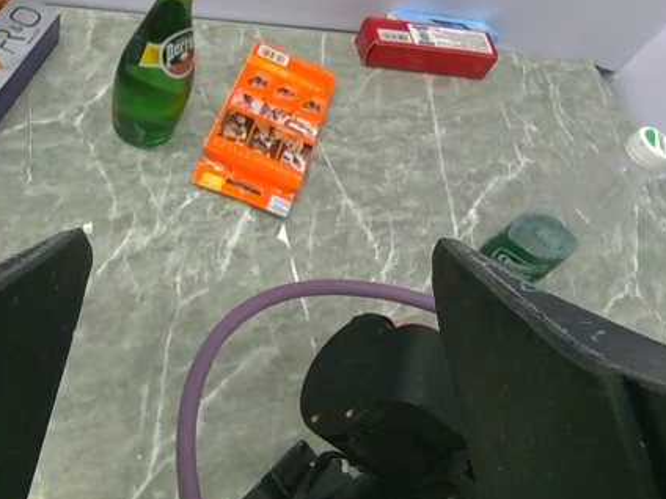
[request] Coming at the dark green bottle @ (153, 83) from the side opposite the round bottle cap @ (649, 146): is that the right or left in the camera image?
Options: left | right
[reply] left
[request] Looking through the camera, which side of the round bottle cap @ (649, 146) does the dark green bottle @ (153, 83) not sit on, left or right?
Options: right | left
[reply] right
